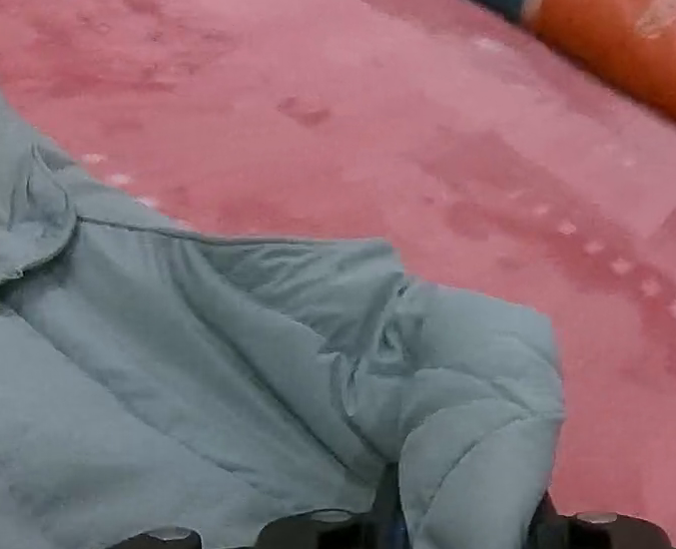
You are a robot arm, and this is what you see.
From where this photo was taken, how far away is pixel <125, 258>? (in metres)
0.167

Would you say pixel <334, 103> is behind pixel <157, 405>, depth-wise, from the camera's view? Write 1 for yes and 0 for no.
1

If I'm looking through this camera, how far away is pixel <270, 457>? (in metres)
0.135

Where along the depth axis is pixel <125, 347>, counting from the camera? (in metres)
0.159

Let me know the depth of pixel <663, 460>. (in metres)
0.243

